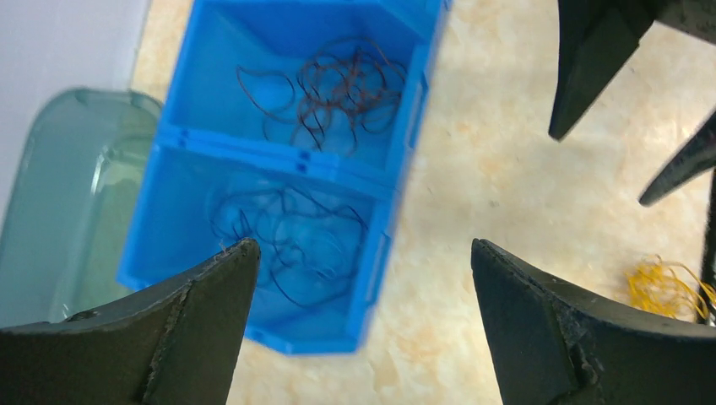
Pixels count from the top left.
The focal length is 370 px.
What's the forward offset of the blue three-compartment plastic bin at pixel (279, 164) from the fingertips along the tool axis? Around 0.141 meters to go.
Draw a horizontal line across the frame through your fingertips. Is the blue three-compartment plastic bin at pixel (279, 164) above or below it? In the frame, the blue three-compartment plastic bin at pixel (279, 164) is above the fingertips.
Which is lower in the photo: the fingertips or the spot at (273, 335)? In the photo, the spot at (273, 335) appears lower than the fingertips.
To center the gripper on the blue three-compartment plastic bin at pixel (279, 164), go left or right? Left, as far as I can tell.
